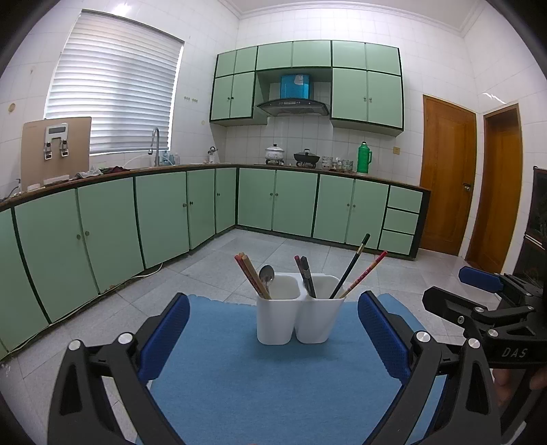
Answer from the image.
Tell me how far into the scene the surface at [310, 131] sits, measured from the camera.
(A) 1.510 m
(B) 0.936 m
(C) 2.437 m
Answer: (C)
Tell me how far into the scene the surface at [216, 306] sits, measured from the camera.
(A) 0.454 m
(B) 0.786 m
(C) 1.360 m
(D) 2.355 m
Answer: (A)
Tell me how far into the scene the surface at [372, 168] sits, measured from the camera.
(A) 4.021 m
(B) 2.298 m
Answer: (B)
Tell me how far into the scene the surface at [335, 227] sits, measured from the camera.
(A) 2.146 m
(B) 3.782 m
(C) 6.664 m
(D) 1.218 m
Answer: (A)
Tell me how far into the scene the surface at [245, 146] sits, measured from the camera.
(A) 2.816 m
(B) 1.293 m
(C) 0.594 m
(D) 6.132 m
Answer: (A)
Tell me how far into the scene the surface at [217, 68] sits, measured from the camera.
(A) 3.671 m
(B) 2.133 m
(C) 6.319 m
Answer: (B)
